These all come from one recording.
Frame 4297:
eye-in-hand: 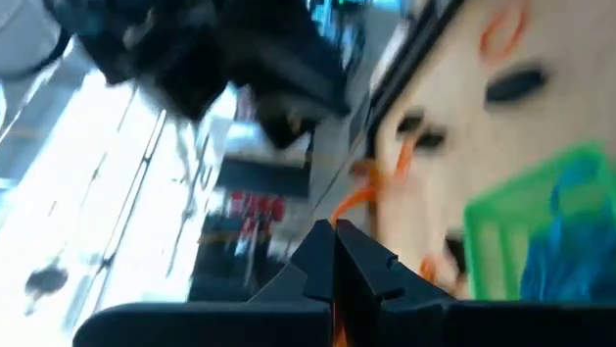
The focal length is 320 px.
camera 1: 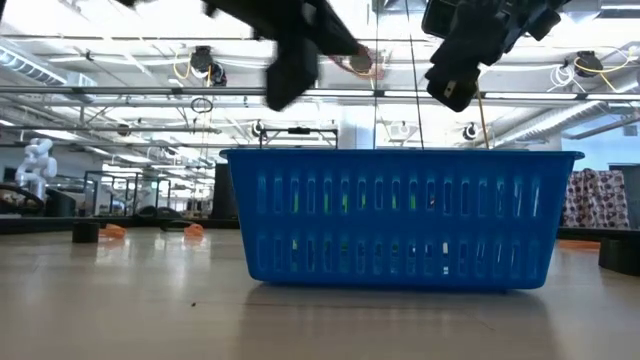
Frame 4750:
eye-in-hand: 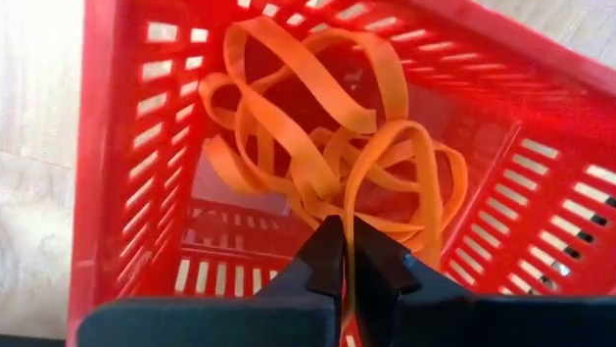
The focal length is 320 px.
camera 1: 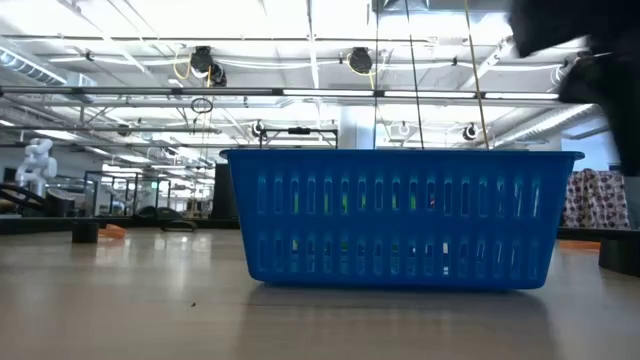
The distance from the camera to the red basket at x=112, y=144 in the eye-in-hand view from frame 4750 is 0.05 metres.
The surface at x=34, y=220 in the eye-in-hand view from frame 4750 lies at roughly 0.11 metres from the camera.
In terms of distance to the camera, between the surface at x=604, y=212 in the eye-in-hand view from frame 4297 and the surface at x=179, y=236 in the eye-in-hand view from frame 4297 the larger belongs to the surface at x=179, y=236 in the eye-in-hand view from frame 4297.
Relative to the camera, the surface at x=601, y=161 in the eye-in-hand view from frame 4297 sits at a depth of 0.17 metres.
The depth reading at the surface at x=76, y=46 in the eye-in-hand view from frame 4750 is 0.09 metres.
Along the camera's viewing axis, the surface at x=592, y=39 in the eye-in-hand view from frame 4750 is 0.13 metres out.
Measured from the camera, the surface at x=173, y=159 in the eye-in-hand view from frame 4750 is 0.09 metres away.
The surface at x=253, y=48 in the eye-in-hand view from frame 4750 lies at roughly 0.10 metres from the camera.
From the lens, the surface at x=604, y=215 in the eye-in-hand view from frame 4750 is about 0.10 metres away.
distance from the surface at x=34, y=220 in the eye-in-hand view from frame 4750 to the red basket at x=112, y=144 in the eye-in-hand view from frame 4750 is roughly 0.09 metres
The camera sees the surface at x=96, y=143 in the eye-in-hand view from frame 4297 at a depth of 2.97 metres.
